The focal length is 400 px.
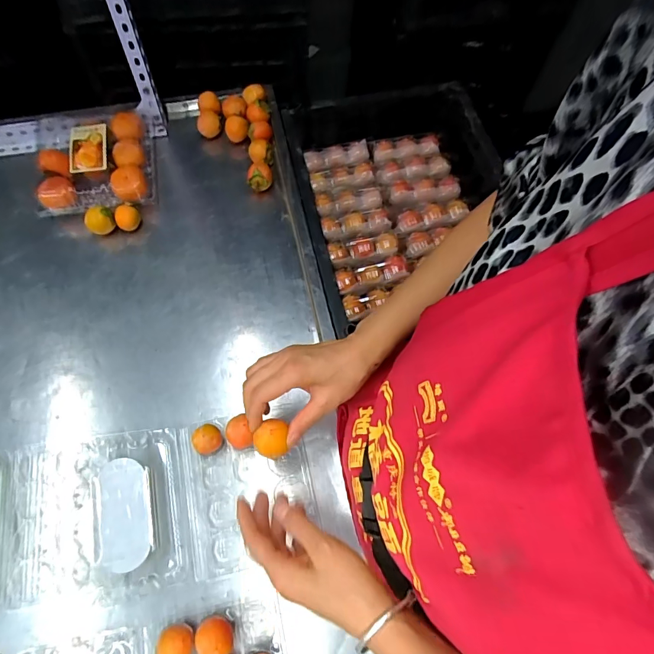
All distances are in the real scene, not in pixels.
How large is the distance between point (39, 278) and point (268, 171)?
0.423m

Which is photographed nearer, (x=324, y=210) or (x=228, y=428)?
(x=228, y=428)

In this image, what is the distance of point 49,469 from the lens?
0.503 m

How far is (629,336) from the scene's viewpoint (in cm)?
17.5

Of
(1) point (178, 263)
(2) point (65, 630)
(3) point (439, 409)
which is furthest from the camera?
(1) point (178, 263)

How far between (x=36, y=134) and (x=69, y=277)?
13.07 inches

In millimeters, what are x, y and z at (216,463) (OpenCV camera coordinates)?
(-156, 191, 527)

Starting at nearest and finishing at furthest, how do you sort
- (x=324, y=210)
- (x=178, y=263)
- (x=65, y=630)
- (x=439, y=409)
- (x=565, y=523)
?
(x=565, y=523) → (x=439, y=409) → (x=65, y=630) → (x=178, y=263) → (x=324, y=210)

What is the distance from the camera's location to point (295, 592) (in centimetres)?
30.8

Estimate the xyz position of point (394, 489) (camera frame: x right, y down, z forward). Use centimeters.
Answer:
(4.9, 12.1, 28.6)

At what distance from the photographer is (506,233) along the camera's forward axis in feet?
0.819

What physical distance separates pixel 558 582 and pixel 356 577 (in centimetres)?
17.4

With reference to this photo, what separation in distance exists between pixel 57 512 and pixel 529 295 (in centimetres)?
59.9

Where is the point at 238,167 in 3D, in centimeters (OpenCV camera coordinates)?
(-17.1, -29.9, 76.7)

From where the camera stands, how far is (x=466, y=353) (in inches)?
9.54

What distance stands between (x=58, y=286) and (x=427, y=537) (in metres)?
0.668

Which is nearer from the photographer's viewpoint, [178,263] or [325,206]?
[178,263]

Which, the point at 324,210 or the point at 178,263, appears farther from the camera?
the point at 324,210

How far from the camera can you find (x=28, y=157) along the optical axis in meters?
0.747

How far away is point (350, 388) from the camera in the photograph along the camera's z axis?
0.405 m

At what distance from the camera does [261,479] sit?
52.2 cm

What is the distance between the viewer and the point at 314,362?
401 mm

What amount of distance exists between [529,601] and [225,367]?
482mm
